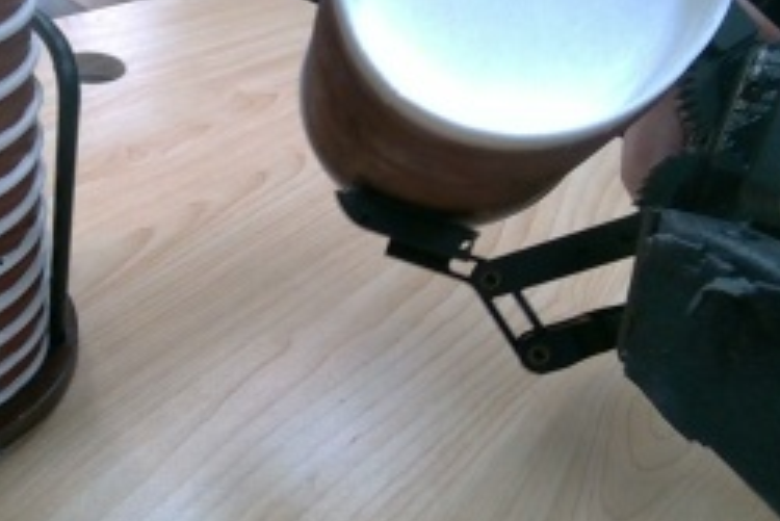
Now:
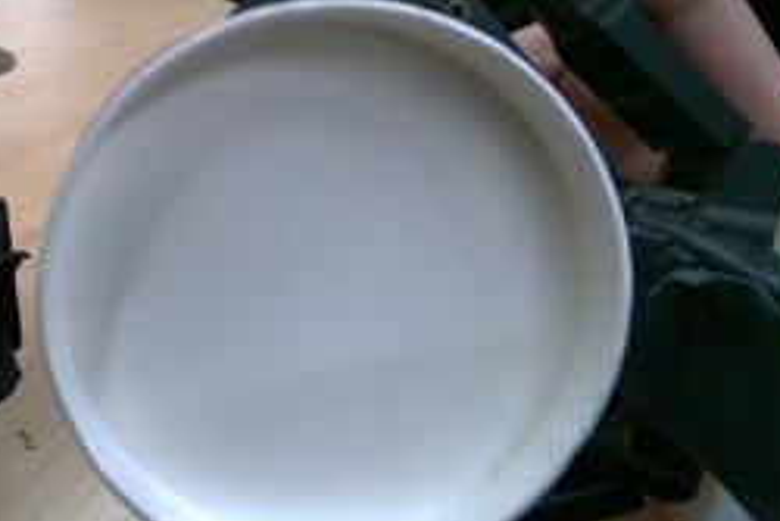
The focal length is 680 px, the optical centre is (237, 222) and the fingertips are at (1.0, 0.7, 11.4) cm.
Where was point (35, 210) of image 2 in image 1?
[150, 210]
